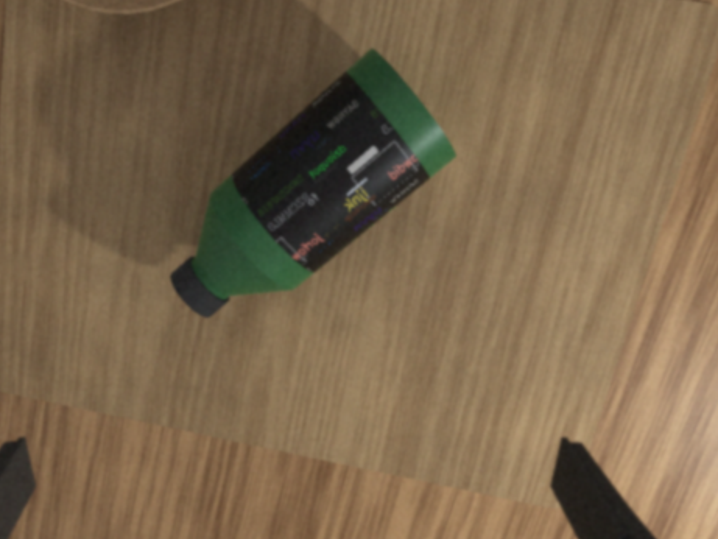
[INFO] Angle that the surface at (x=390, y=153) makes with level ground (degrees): 18 degrees
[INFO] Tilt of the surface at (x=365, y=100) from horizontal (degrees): 27 degrees
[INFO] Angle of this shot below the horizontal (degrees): 80 degrees
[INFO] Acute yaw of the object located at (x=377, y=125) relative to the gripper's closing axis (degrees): 41 degrees
